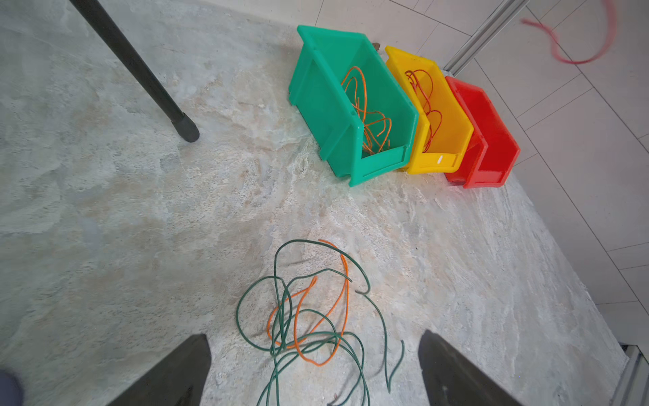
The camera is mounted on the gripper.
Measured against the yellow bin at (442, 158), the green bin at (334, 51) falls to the left in the image.
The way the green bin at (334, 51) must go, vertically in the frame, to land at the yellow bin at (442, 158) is down.
